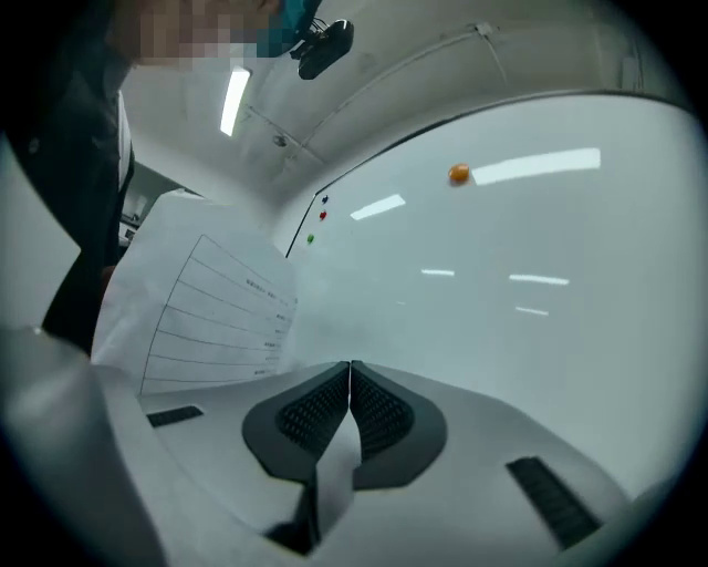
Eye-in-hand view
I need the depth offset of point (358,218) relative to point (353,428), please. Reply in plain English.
I'd say 17.1 centimeters.
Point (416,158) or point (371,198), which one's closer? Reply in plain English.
Point (416,158) sits closer.
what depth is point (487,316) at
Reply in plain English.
12.3 centimeters, roughly.
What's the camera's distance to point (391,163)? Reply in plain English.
Roughly 33.6 centimeters from the viewpoint.
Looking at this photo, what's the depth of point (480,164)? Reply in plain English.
The depth is 16.7 centimeters.
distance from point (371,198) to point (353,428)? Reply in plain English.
Close to 40.3 centimeters.
